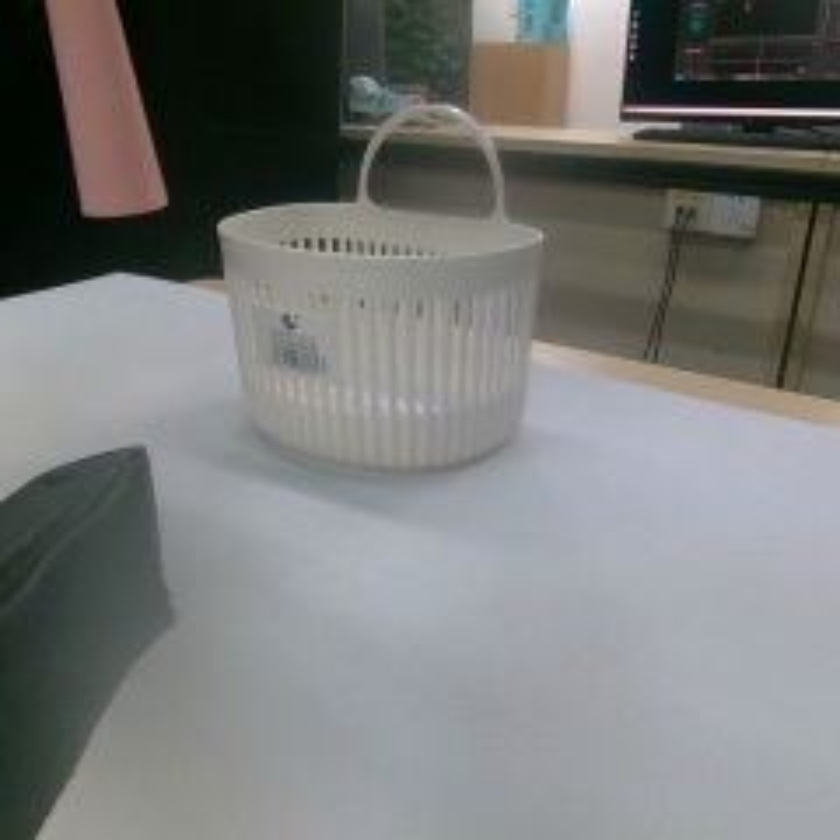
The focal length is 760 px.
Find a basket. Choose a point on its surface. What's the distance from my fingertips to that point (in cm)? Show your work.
Where the fingertips would meet: pixel (521, 463), depth ≈ 11.2 cm
Basket: pixel (386, 344), depth ≈ 32.0 cm
Forward = object depth - fingertip depth = 32.0 - 11.2 = 20.8 cm
Right of the fingertips ≈ -4.0 cm
Down from the fingertips ≈ -3.7 cm
Distance = √(forward² + right² + down²) = √(20.8² + (-4.0)² + (-3.7)²) = 21.5 cm
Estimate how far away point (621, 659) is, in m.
0.239
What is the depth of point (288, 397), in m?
0.349
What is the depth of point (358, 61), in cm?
215.6
